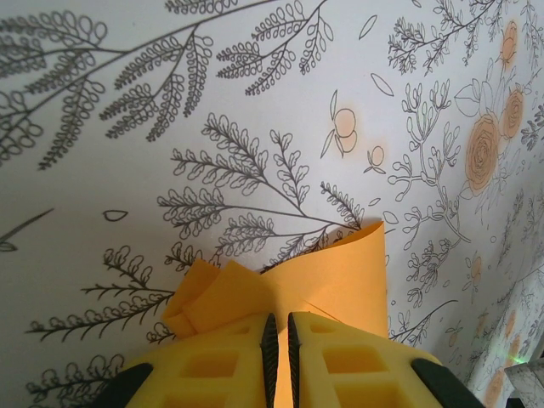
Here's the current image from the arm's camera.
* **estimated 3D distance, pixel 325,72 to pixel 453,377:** 77 millimeters
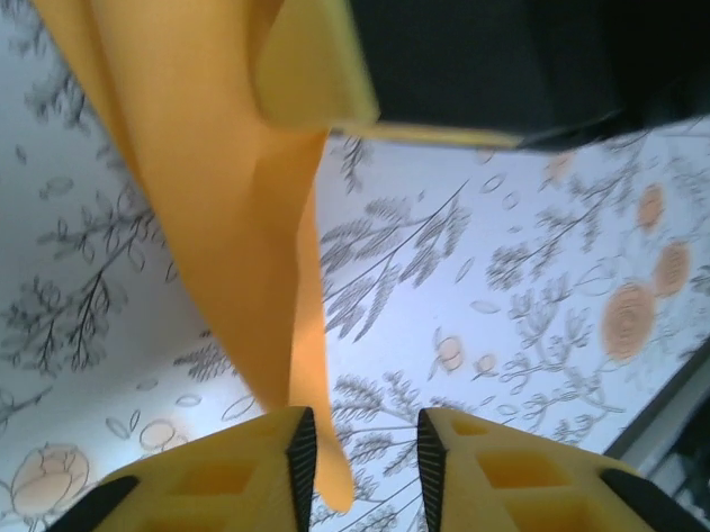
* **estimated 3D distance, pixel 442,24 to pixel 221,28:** 61 millimeters
